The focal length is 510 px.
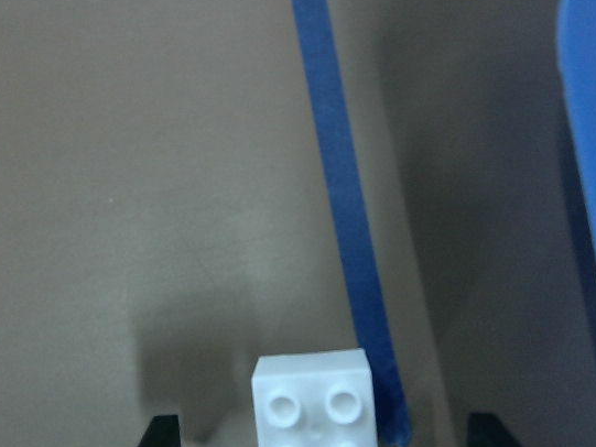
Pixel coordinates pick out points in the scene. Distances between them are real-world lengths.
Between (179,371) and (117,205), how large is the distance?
0.058 m

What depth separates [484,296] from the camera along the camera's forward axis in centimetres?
16.1

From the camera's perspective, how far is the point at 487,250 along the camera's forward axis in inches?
6.30

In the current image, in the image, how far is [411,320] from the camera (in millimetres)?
162

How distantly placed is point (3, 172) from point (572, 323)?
187 mm

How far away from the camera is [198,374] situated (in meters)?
0.166

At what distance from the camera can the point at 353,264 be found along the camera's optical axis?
0.163m

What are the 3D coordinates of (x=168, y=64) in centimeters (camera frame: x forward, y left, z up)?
(16.2, 4.1, 5.0)

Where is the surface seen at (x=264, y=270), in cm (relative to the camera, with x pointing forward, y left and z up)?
(16.4, 1.1, -1.5)

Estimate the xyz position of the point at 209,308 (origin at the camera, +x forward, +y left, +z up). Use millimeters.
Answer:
(165, 29, -28)

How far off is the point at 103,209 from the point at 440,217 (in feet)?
0.353

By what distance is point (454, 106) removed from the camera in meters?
0.159

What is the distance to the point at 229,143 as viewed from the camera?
0.162 meters

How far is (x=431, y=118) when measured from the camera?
16.0 cm

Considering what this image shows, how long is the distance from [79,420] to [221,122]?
0.359ft

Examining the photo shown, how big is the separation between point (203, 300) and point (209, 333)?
0.44 inches

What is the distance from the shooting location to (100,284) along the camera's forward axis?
0.165m

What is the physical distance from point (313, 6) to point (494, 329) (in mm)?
115
